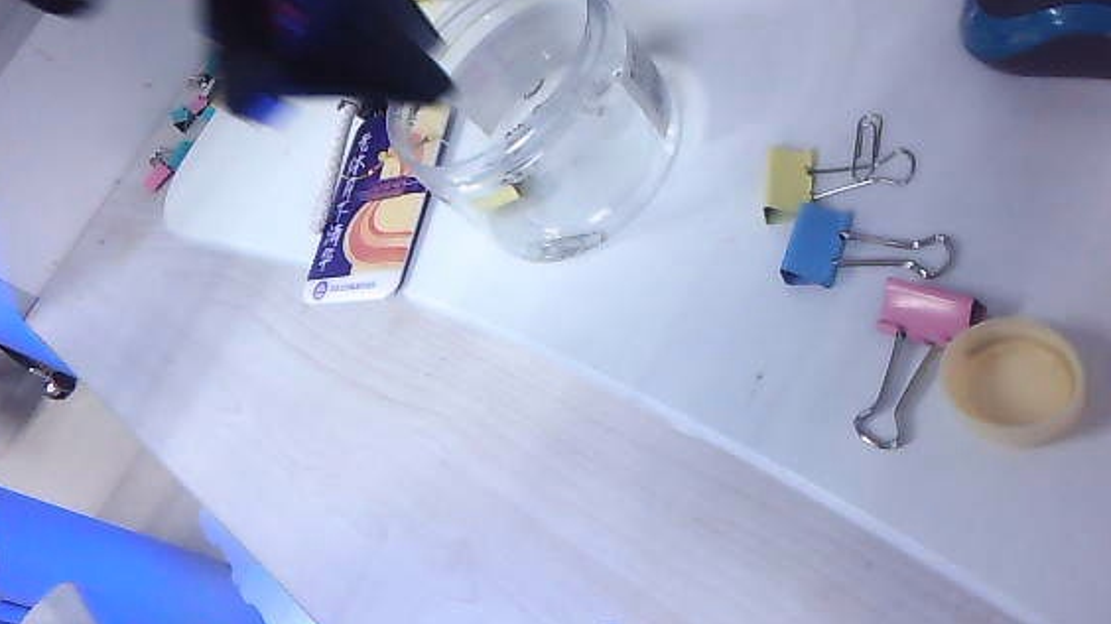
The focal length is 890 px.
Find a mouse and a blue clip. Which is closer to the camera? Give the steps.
Mouse: at (1054, 2), depth ≈ 25.2 cm
Blue clip: at (814, 258), depth ≈ 28.7 cm
Comparison: 25.2 < 28.7
Closer to the camera: mouse
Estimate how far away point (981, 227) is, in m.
0.268
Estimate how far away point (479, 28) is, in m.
0.368
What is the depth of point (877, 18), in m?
0.328
